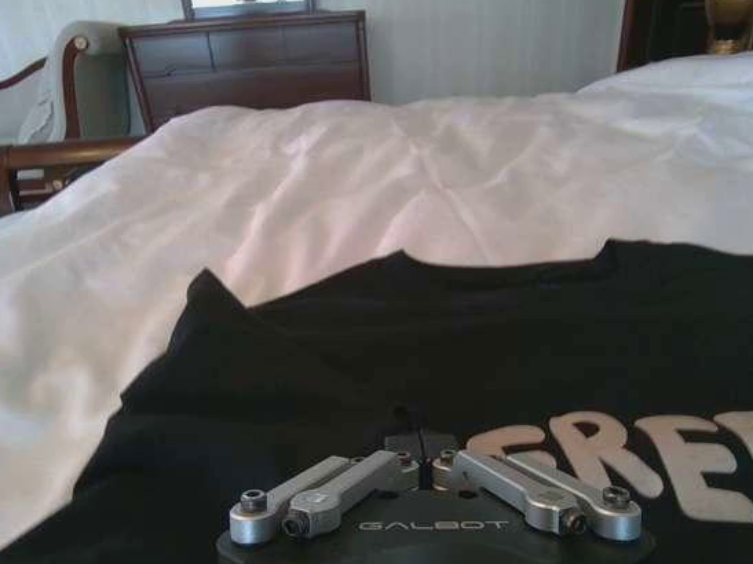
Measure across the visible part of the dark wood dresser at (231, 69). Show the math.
Real size ~ 114.8 cm
Edges: (134, 79), (367, 57)
Size in pixels = sqrt((367 - 134)**2 + (79 - 57)**2) = 234 px
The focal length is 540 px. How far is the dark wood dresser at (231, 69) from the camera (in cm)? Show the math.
Depth = focal length * real size / size in pixels = 540 * 114.8 / 234 = 264.9 cm
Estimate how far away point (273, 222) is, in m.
0.531
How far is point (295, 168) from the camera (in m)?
0.730
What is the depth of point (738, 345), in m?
0.300
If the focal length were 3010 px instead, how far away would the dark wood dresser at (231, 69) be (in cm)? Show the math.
Depth = focal length * real size / size in pixels = 3010 * 114.8 / 234 = 1476.7 cm
